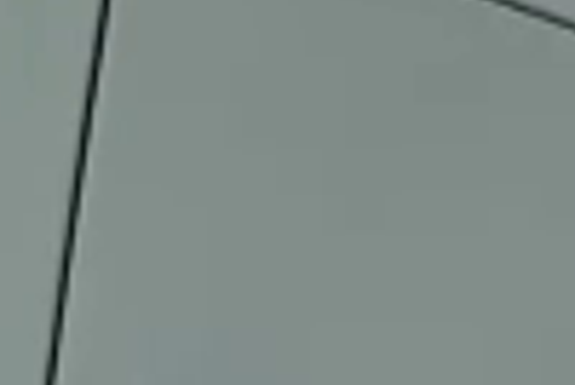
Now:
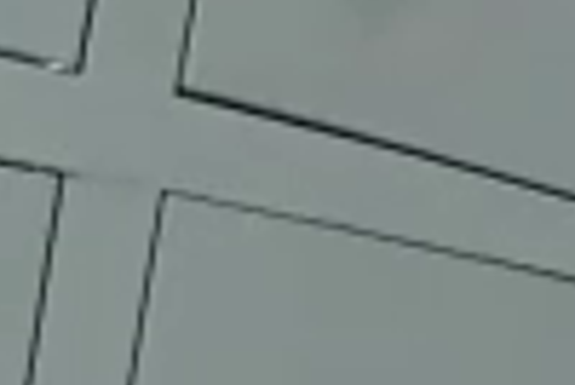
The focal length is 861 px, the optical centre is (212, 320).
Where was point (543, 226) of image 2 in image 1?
out of view
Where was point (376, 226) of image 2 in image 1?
out of view
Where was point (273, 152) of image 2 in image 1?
out of view
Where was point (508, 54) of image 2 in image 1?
out of view
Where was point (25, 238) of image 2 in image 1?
out of view
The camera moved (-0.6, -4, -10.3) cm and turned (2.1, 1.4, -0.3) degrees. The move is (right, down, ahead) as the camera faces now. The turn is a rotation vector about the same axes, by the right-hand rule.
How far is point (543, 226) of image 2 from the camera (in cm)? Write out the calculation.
Same point in image 1: out of view, so can't triangulate
Depth by eye ≈ 31.6 cm
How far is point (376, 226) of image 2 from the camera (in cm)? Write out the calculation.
Same point in image 1: out of view, so can't triangulate
Depth by eye ≈ 29.0 cm
